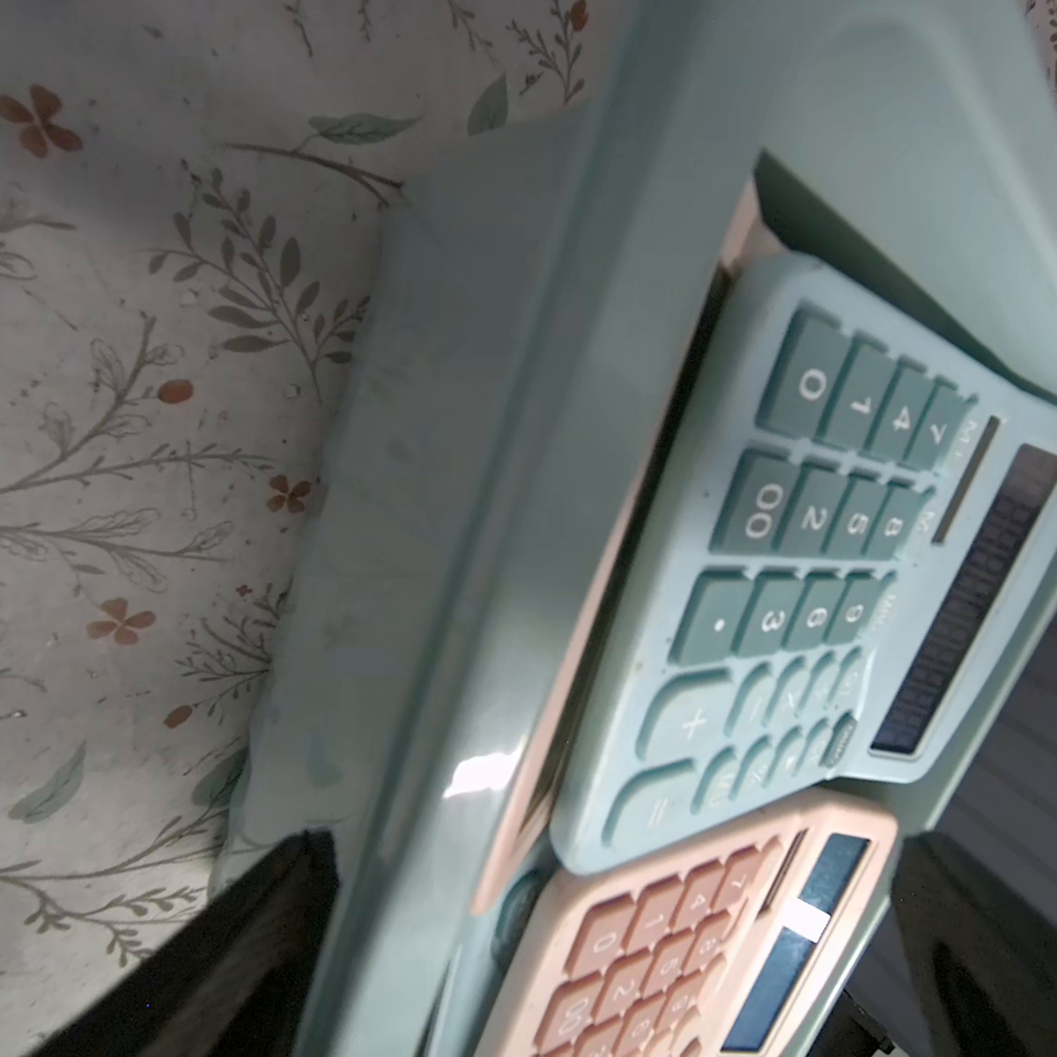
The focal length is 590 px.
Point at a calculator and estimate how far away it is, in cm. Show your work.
Position in the image: (865, 500)
Edges: (719, 822), (931, 332)
Apparent size = sqrt((931 - 719)^2 + (822 - 332)^2) = 534 px
Real size ≈ 11.4 cm
Depth = focal length * real size / apparent size = 590 * 11.4 / 534 = 12.6 cm
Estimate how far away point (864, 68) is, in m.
0.067
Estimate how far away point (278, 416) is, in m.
0.169
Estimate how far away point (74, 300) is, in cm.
13.6
